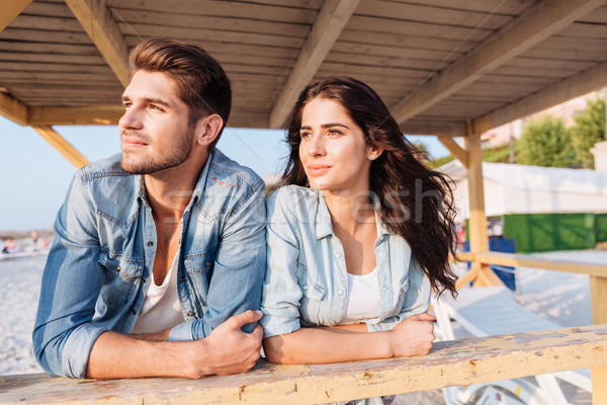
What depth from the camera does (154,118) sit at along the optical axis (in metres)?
1.29

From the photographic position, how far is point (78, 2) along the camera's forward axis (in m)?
1.96

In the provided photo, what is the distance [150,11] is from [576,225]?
59.6ft

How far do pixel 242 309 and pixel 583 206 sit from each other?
22.2 meters

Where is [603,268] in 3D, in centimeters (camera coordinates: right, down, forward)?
(224, 49, 300)

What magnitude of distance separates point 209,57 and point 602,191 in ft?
72.5

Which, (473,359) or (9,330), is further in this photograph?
(9,330)

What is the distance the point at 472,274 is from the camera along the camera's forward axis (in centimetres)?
520

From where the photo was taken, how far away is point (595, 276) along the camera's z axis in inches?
121

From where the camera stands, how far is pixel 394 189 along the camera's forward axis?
5.69 ft

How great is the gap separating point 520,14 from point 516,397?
2383 mm

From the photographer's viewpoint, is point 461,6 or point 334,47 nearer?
point 461,6

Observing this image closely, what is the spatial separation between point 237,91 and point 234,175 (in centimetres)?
264

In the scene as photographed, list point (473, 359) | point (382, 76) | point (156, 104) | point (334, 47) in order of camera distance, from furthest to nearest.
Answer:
1. point (382, 76)
2. point (334, 47)
3. point (156, 104)
4. point (473, 359)

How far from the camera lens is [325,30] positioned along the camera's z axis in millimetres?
2342

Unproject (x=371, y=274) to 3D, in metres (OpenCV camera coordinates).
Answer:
(0.25, 0.27, 1.48)

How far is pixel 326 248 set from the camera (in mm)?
1449

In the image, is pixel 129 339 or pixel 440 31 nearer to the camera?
pixel 129 339

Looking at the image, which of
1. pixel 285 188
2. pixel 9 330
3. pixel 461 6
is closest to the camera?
pixel 285 188

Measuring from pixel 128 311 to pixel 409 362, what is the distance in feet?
3.05

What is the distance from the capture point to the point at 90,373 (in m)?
1.03

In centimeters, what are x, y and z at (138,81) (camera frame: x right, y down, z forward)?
(-54, -40, 132)

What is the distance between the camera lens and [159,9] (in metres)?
2.45
